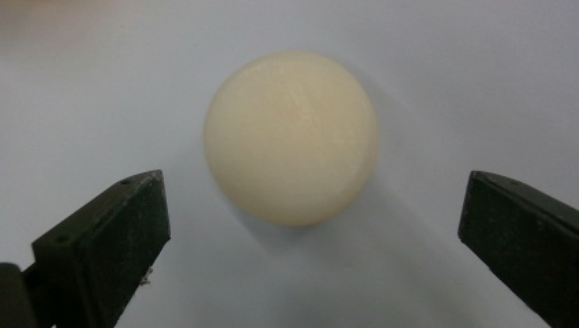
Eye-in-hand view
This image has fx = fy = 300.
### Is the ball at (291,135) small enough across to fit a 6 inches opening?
Yes.

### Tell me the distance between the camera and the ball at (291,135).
3.9 inches.

